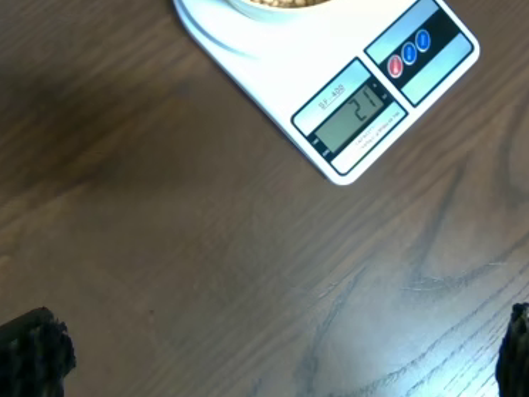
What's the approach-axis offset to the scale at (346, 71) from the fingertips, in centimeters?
25.6 centimeters
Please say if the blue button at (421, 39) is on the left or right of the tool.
Right
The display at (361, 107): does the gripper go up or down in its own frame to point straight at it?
Down
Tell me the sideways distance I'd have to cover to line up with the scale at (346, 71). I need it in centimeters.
Right: 4.1 centimeters
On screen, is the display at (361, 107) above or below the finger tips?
Above
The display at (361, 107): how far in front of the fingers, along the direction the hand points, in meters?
0.246 meters
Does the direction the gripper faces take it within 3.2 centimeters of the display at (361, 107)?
No
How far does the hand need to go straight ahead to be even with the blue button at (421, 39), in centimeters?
27.7 centimeters
